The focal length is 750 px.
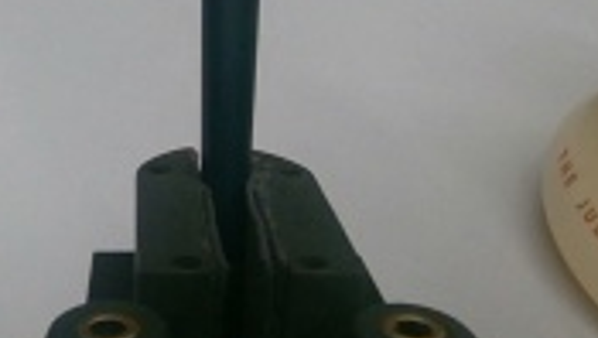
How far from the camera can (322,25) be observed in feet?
0.832

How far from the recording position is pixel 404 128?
222 mm

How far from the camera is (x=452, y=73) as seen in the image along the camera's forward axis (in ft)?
0.826

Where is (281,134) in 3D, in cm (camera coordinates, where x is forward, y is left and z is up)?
(20.4, 0.5, 0.9)

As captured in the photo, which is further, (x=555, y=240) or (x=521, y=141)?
(x=521, y=141)

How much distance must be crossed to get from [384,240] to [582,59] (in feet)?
0.447

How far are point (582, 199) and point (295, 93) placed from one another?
0.081 m

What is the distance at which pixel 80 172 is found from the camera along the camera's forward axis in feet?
0.565

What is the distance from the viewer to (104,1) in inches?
9.00

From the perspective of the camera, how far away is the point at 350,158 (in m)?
0.205

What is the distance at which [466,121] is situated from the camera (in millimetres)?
234

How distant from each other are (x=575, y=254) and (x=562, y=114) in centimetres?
8.1

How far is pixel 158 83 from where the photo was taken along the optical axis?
206 mm

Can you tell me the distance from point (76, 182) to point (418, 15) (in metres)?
0.153

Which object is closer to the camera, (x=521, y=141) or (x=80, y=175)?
(x=80, y=175)

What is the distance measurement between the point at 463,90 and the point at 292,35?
0.056m

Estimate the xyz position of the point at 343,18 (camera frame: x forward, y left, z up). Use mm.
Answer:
(260, -14, 51)

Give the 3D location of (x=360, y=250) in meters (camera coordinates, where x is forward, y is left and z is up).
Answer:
(0.180, -0.014, -0.019)

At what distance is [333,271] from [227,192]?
0.019 m

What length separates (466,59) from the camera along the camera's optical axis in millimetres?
262
